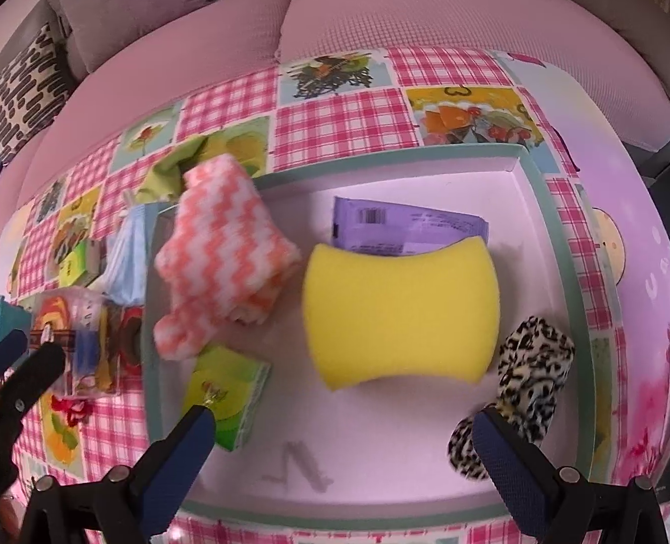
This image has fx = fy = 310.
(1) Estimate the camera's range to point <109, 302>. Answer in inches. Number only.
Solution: 9.6
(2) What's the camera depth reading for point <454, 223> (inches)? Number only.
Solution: 7.2
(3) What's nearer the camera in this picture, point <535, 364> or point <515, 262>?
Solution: point <535, 364>
